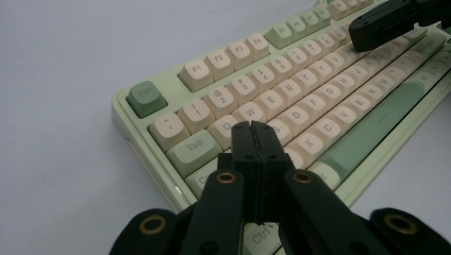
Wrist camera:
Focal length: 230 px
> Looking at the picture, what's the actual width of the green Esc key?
1.9 cm
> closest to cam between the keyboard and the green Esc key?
the green Esc key
